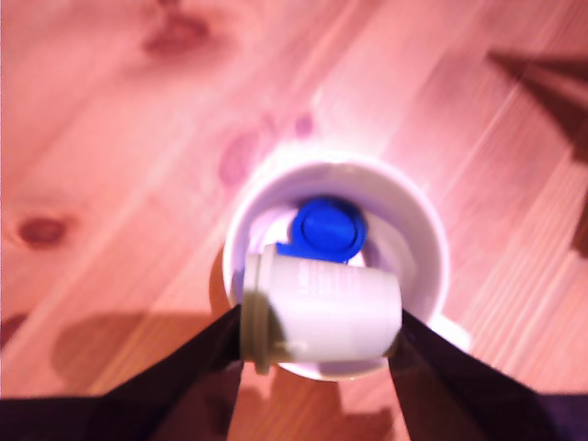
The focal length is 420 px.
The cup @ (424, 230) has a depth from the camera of 0.167 m.
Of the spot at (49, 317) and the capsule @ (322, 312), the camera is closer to the capsule @ (322, 312).
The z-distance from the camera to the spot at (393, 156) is 0.239 m.
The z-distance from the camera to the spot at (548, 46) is 0.255 m.
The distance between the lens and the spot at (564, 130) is 0.249 m.
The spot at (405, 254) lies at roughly 0.188 m from the camera.
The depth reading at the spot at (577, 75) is 0.255 m.
